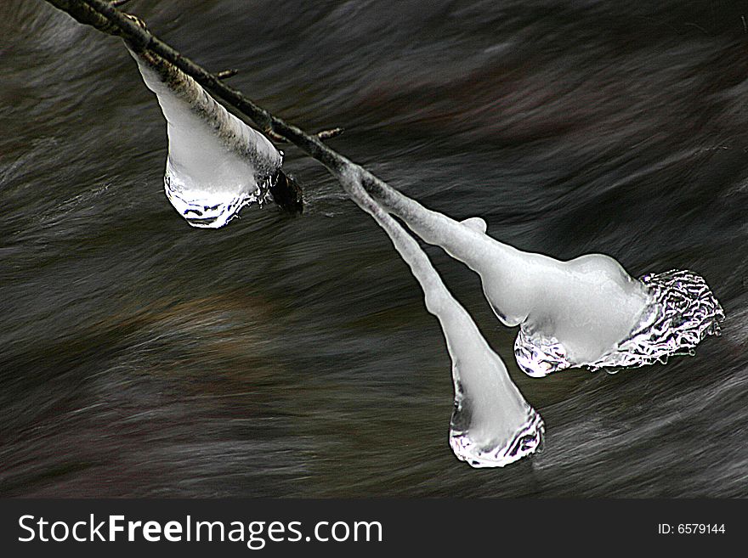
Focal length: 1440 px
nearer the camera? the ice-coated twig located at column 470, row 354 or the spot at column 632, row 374 the ice-coated twig located at column 470, row 354
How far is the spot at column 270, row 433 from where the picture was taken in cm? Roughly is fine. 77 cm
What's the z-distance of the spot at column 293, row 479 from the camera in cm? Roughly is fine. 75 cm
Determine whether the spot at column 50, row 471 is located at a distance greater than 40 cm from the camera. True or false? true
